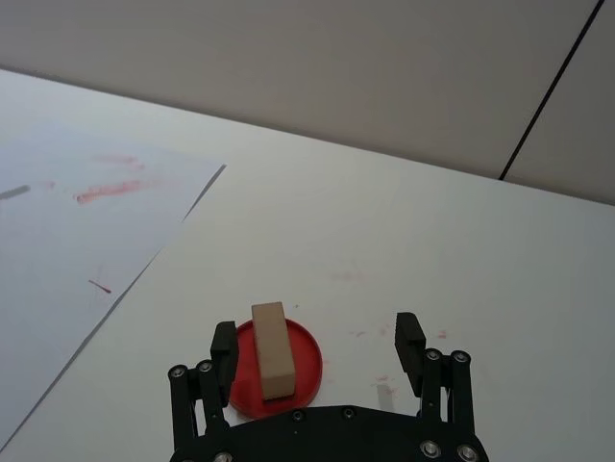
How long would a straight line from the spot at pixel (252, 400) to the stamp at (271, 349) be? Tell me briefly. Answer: About 0.037 metres, straight-line.
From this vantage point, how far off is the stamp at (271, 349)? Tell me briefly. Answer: Maybe 0.201 metres.
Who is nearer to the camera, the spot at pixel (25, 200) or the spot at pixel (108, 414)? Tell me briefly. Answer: Going with the spot at pixel (108, 414).
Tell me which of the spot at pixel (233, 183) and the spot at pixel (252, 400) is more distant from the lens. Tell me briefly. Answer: The spot at pixel (233, 183).
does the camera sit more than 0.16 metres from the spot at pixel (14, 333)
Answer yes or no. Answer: Yes.
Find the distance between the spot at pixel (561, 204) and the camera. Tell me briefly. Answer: Around 0.392 metres.
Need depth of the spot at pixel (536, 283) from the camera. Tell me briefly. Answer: It's about 0.311 metres away.
